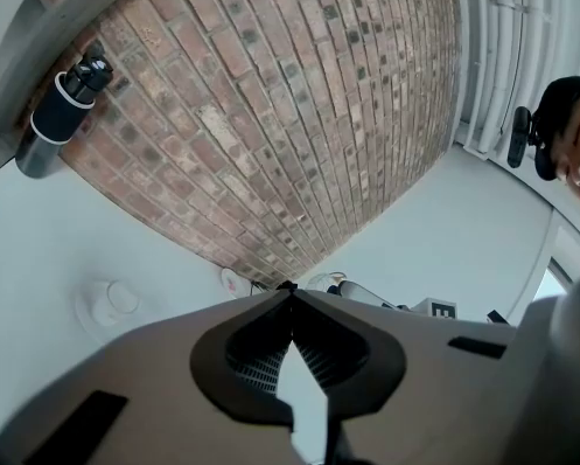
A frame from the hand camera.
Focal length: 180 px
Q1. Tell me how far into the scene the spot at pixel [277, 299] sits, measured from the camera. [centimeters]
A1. 10.0 cm

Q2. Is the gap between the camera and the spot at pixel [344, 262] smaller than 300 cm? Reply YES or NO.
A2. YES

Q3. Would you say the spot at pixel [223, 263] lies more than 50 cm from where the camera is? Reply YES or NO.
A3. YES

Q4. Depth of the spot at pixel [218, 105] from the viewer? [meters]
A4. 0.321 m

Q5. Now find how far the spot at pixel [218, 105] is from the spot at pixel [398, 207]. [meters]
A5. 1.251 m

